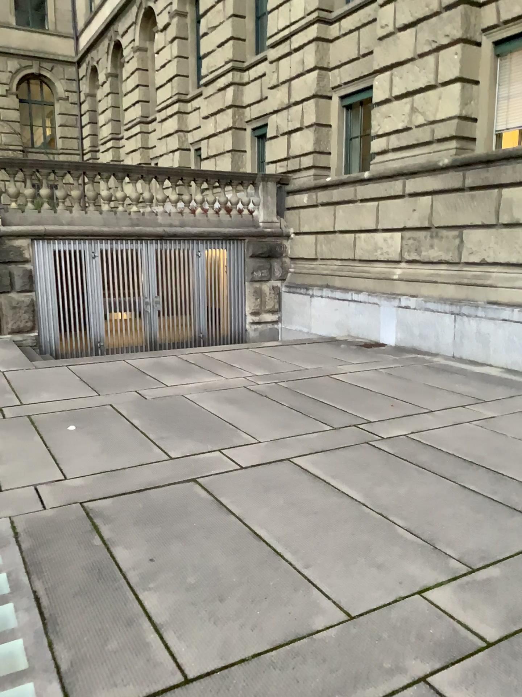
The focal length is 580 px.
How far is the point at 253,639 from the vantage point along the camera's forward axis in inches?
89.3

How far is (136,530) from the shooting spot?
312 centimetres

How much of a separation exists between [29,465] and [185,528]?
145 cm

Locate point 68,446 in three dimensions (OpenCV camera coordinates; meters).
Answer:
(-1.46, 0.80, 4.38)

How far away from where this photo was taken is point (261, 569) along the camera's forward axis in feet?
9.07

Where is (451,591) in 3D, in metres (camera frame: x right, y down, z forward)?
(0.86, 1.12, 2.59)

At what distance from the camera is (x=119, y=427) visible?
482 centimetres

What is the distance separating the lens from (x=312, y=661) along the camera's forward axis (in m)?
2.15

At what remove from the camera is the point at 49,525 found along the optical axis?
3.15m

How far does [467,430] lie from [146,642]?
3.34 metres

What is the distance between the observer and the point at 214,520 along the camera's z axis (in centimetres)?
327

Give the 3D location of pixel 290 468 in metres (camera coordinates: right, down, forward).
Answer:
(0.22, 0.89, 4.04)

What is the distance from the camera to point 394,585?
2.63m

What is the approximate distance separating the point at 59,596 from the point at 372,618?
53.3 inches

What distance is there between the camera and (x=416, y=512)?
3352mm

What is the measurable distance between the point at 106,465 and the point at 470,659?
2.65m
